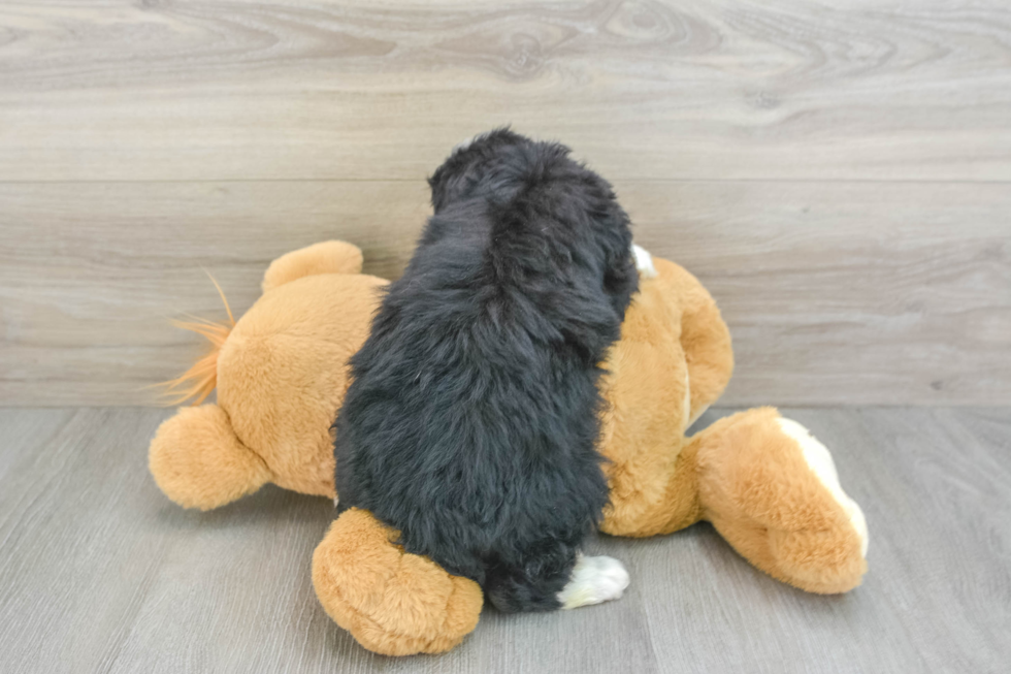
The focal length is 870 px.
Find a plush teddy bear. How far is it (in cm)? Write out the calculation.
Position in the image: (634, 443)
Edges: (165, 422), (836, 479)
Span in pixels = √((836 − 165)² + (479 − 422)²) = 673 px
True span ≈ 43.0 cm
Distance = focal length × true span ÷ span in pixels = 870 × 43.0 ÷ 673 = 55.6 cm
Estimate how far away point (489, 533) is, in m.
0.461
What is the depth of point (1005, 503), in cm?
62.2
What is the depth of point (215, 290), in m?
0.678
